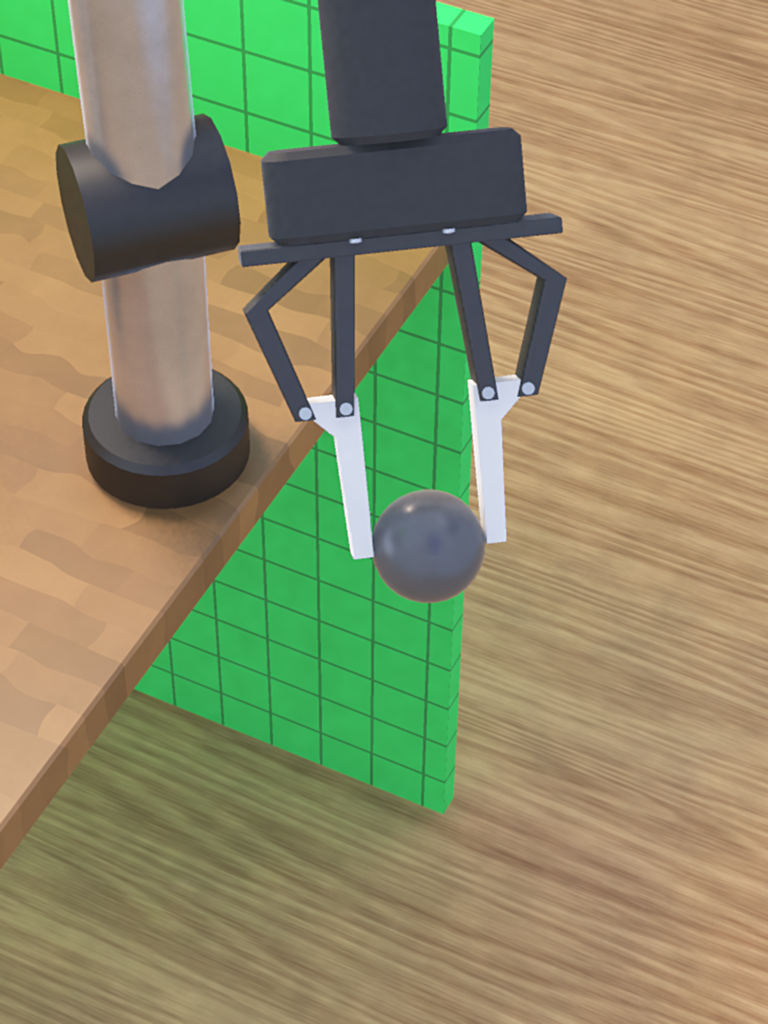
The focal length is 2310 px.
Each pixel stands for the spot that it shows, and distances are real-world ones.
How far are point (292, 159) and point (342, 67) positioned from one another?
0.037m

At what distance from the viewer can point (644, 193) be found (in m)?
2.556

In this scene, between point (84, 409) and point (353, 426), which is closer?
point (353, 426)

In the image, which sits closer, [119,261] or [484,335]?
[484,335]

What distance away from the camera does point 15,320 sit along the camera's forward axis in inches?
56.42

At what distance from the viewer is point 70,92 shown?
1592 mm

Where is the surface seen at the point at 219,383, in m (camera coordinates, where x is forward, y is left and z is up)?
(1.344, 0.096, 0.075)

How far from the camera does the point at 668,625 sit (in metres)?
2.118

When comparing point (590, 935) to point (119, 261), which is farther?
point (590, 935)

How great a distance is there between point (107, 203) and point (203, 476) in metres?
0.195

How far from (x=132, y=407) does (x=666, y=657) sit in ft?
2.992

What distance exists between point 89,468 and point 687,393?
1111 mm

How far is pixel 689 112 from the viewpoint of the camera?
2.660 m

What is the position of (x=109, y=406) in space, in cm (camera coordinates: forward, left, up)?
(133.0, 15.8, 6.1)

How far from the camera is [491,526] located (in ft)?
2.829

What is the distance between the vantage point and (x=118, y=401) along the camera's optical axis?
130.2 centimetres

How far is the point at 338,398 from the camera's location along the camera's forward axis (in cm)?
84.4
